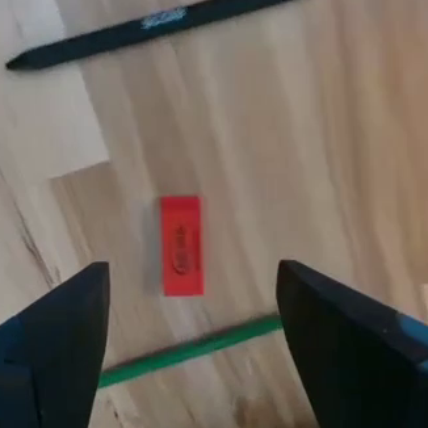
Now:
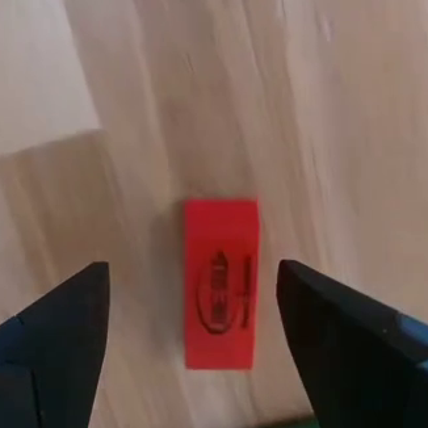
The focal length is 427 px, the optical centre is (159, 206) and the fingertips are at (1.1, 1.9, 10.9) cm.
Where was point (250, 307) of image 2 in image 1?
[199, 257]
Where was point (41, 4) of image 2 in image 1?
[74, 92]
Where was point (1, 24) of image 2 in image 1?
[52, 104]
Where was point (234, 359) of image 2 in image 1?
[192, 289]
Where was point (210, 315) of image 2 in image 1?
[177, 263]
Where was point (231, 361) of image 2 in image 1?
[191, 290]
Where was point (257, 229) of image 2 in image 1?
[200, 212]
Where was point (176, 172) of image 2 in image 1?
[154, 183]
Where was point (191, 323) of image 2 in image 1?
[166, 268]
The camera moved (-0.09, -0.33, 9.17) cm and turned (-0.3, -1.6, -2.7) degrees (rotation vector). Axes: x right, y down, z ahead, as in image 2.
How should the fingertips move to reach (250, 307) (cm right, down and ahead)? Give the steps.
Same point in image 1: (199, 257)
Lens distortion: small
Without the rotation = (199, 257) rotated by (0.3, 1.6, 2.7) degrees = (209, 257)
Disparity in y = 257 − 307 = -50 px
Pixels from centre = 257 − 206 = 51 px
Depth = (focal length × move down − pixels from centre × move ahead) ÷ disparity = (427 × (-0.33) − 51 × 9.17) ÷ (-50) = (-140.91 − 467.67) ÷ (-50) = -608.58 ÷ (-50) = 12.2 cm
Right of the camera = (x − centre x) × depth ÷ focal length = (250 − 159) × 12.2 ÷ 427 = 2.6 cm
Down from the camera = (y − centre y) × depth ÷ focal length = (307 − 206) × 12.2 ÷ 427 = 2.9 cm
From the fingertips = (right, down, depth) − fingertips = (2.6, 2.9, 12.2) − (1.1, 1.9, 10.9) = (1.5, 1.0, 1.3) cm
Between the fingers? maybe
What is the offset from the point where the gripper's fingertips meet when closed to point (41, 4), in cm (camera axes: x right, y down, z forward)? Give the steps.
Same point in image 1: (74, 92)
Lens distortion: small
Without the rotation = (74, 92) rotated by (0.3, 1.6, 2.7) degrees = (92, 87)
Disparity in y = 87 − 4 = 83 px
Pixels from centre = 87 − 206 = -119 px
Depth = (focal length × move down − pixels from centre × move ahead) ÷ disparity = (427 × (-0.33) − (-119) × 9.17) ÷ 83 = (-140.91 − (-1091.23)) ÷ 83 = 950.32 ÷ 83 = 11.4 cm
Right of the camera = (x − centre x) × depth ÷ focal length = (41 − 159) × 11.4 ÷ 427 = -3.2 cm
Down from the camera = (y − centre y) × depth ÷ focal length = (4 − 206) × 11.4 ÷ 427 = -5.4 cm
From the fingertips = (right, down, depth) − fingertips = (-3.2, -5.4, 11.4) − (1.1, 1.9, 10.9) = (-4.3, -7.3, 0.5) cm
Between the fingers? no
